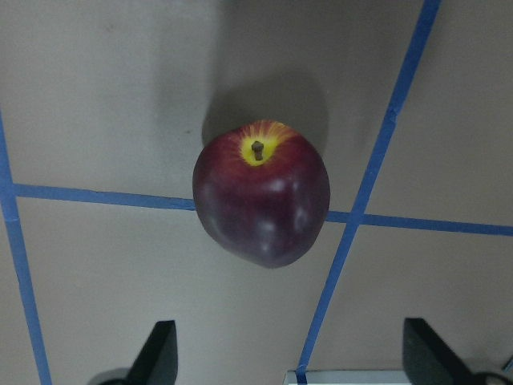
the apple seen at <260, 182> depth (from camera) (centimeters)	18.5
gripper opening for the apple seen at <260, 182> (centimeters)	7.6
